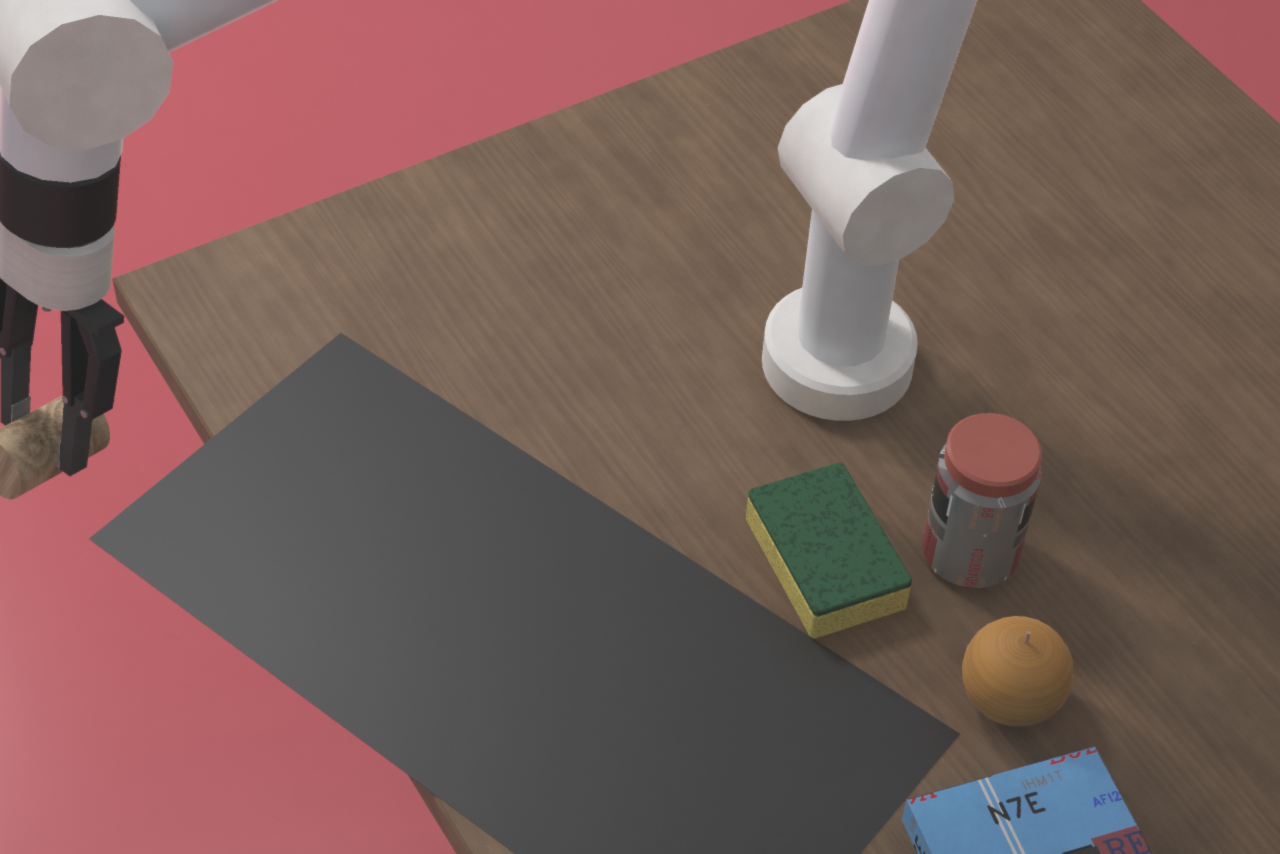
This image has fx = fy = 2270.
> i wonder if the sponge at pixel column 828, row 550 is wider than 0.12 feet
Yes
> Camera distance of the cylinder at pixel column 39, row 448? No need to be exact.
~4 feet
